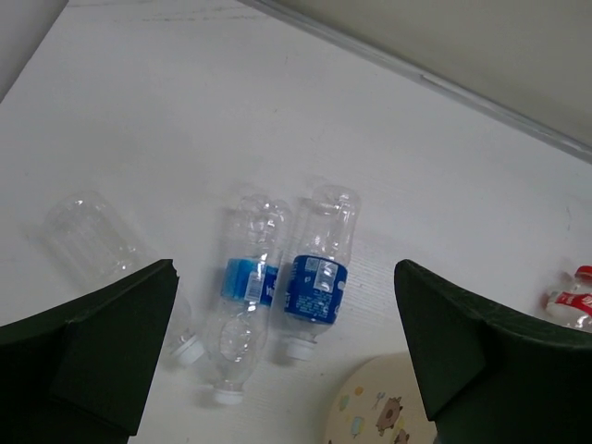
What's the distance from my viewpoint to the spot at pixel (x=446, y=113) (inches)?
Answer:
Around 23.6 in
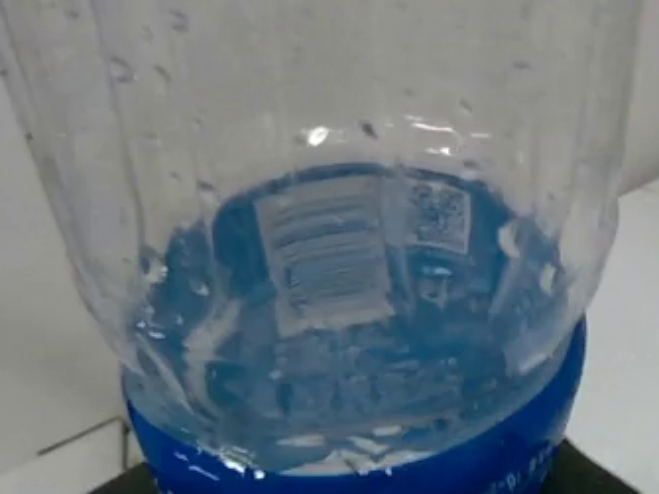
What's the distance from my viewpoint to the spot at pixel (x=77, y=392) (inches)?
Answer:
Around 30.7 in
